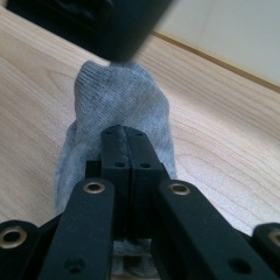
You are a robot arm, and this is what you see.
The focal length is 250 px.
What's the depth of the grey sock located at (118, 105) in this frame? Measure in cm. A rough figure will do.
9

Which is closest to the camera between pixel (111, 135) and pixel (47, 184)?
pixel (111, 135)

Estimate how far pixel (91, 199) lies from the grey sock located at (118, 105) in the physical scene. Measure in cm. A rough figure will do.
4

If I'm looking through this camera, how far away is pixel (43, 193)? Measure in cm. A rough figure will do.
11

checking depth order, pixel (54, 160) or pixel (224, 250) nearer the camera?
pixel (224, 250)

Based on this photo, what's the distance between pixel (111, 135) and pixel (43, 193)? Measure in cm. A rough figure will do.
5

